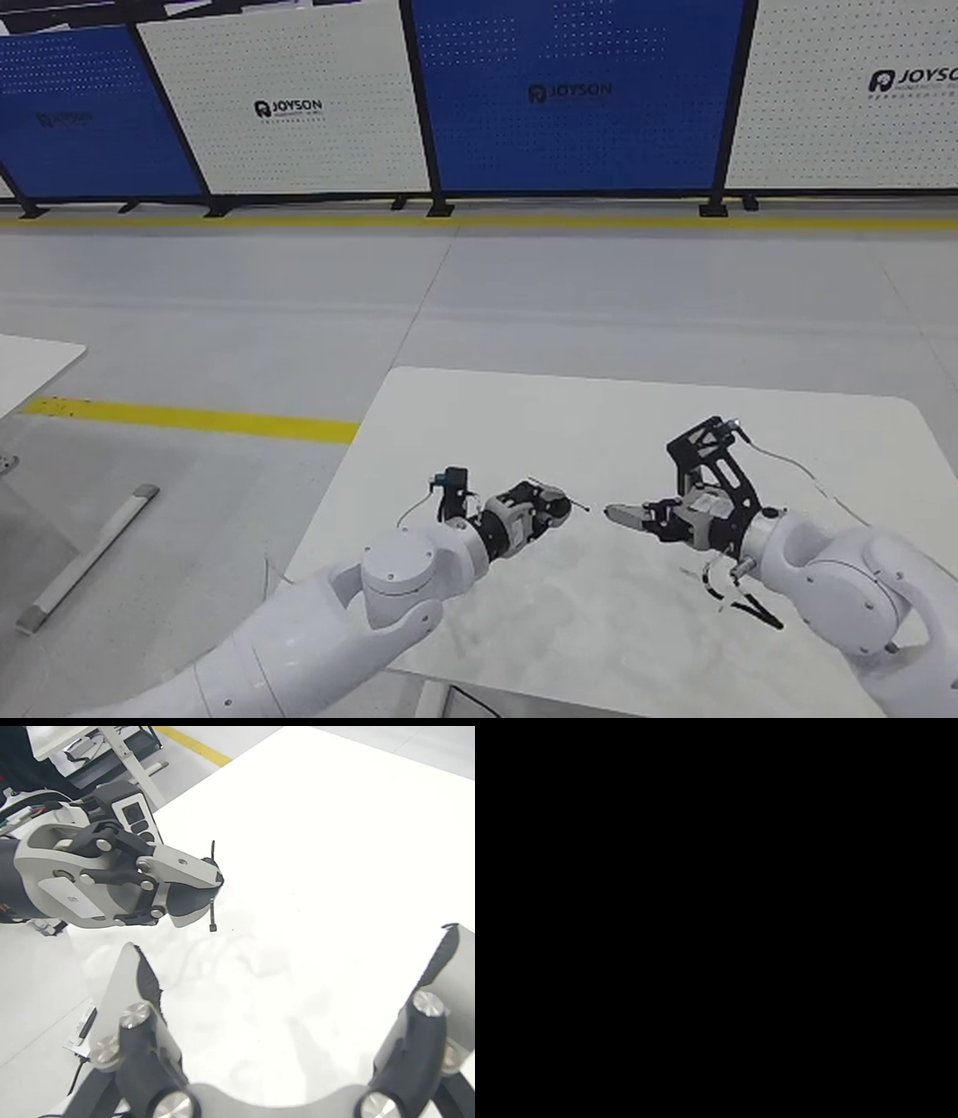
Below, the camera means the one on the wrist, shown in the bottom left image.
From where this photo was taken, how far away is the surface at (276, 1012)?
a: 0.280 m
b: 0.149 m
a
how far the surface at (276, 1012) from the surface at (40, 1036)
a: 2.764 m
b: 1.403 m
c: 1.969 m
b
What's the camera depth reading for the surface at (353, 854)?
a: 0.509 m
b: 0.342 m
b
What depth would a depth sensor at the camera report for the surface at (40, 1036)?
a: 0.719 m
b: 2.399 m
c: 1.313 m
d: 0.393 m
c
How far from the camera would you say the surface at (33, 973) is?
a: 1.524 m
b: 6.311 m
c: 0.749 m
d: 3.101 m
a
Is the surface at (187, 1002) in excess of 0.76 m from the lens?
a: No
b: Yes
a
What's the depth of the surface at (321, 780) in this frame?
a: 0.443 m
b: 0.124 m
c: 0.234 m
a
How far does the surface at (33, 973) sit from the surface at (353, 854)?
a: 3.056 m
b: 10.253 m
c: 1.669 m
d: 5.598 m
c
